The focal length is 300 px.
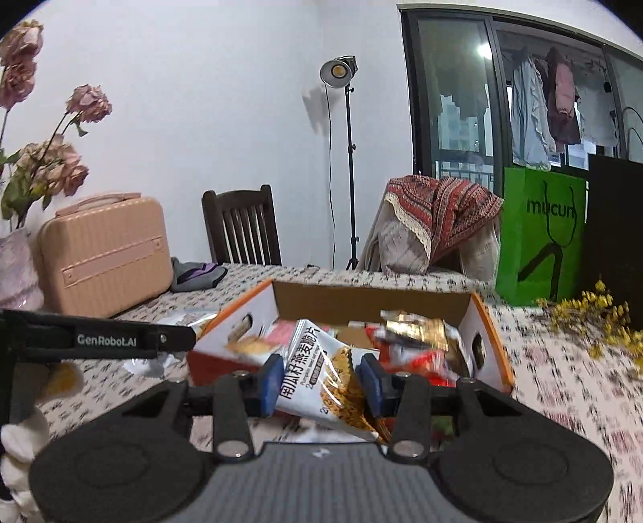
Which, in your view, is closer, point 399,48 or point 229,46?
point 229,46

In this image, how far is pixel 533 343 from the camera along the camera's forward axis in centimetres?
37.7

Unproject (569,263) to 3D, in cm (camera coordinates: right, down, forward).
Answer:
(49.9, -5.6, 45.1)

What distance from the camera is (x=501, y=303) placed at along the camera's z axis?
53.0cm

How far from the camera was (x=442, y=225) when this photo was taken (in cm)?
105.4

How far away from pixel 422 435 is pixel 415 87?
2.158 metres

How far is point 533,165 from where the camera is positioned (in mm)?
1862

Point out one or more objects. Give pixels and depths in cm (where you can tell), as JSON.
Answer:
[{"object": "white oat-chip packet", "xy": [321, 369], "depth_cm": 13.2}, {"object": "silver packet", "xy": [160, 362]}]

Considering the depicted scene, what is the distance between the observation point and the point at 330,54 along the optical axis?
150.5 centimetres

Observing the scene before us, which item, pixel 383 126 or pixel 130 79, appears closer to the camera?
pixel 130 79

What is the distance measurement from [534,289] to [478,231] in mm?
664

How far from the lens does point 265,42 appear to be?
108.9 cm

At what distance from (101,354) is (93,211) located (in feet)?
1.730

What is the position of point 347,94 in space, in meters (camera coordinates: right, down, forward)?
(0.151, -1.179, 1.517)

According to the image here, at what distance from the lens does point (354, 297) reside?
18.15 inches

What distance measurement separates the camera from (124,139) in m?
0.618

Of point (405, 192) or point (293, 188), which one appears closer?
point (405, 192)

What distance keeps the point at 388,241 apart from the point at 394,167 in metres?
0.849
